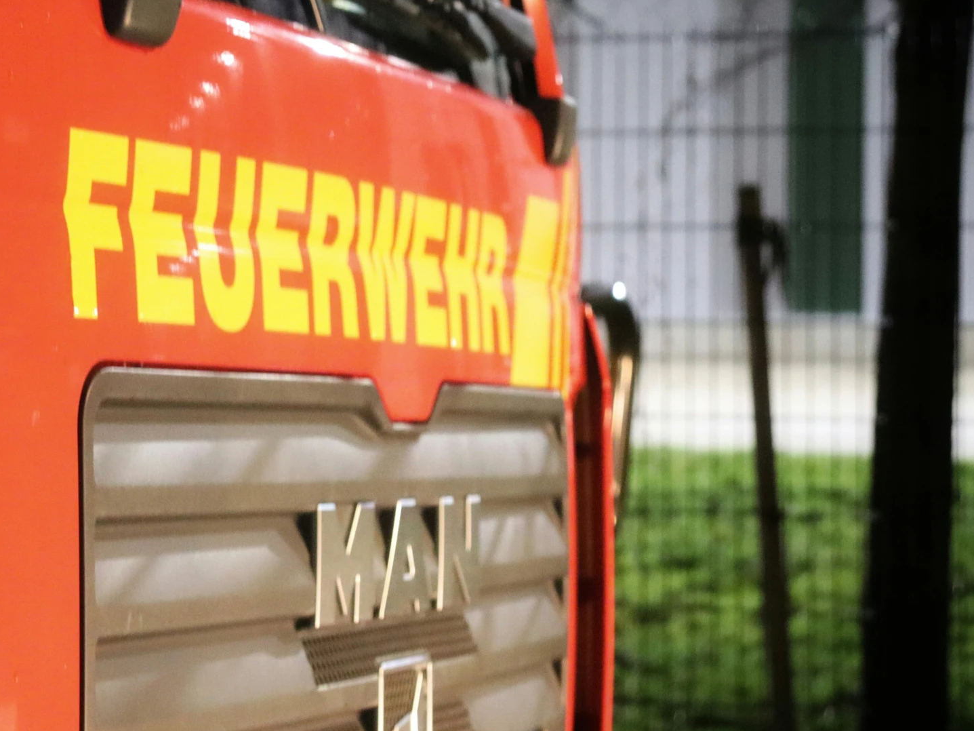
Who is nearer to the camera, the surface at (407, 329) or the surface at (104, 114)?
The surface at (104, 114).
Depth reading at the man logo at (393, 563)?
354 cm.
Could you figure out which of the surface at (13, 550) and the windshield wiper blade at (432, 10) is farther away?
The windshield wiper blade at (432, 10).
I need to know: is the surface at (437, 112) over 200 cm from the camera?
Yes.
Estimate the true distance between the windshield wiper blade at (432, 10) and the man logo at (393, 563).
89 cm.
